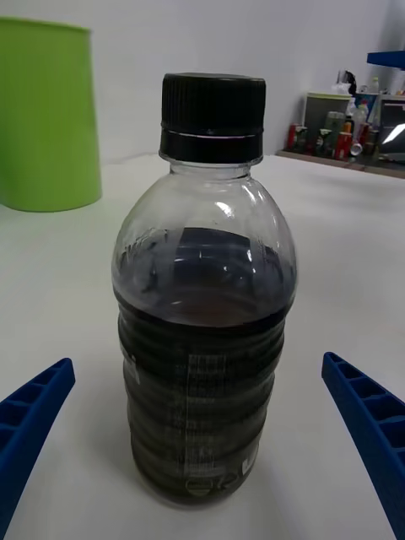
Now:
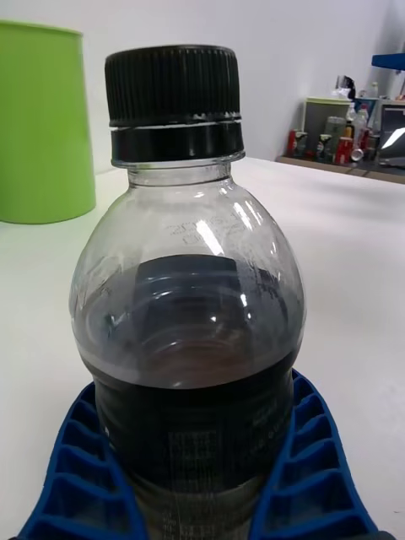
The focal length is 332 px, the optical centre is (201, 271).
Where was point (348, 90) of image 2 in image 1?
[348, 85]
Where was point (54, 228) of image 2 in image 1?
[63, 217]
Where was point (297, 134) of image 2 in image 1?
[297, 129]
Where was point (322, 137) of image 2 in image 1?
[322, 131]
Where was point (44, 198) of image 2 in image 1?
[53, 188]
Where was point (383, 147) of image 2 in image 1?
[383, 142]
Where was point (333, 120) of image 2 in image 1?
[333, 115]
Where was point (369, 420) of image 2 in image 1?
hidden
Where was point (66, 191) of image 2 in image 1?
[74, 182]
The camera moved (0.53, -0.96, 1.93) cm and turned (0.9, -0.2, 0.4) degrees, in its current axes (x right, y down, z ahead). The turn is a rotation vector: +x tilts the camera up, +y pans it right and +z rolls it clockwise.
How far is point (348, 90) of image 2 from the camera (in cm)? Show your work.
Match in image 1: (348, 85)
Lens distortion: small
Corrected for the turn = (348, 85) rotated by (-0.9, 0.2, -0.4) degrees = (347, 90)
Shift in x = 347 - 348 = -1 px, too small to triangulate
Depth by eye ≈ 179.0 cm
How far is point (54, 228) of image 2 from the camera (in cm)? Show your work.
Match in image 1: (63, 217)
Lens distortion: small
Corrected for the turn = (63, 217) rotated by (-0.9, 0.2, -0.4) degrees = (64, 223)
Shift in x = 64 - 54 = 10 px
Pixels from centre = 64 - 201 = -137 px
Depth = (focal length * move right - pixels from centre * move ahead) / shift = (332 * 0.53 - (-137) * 1.93) / 10 = (175.96 - (-264.41)) / 10 = 440.37 / 10 = 44.0 cm
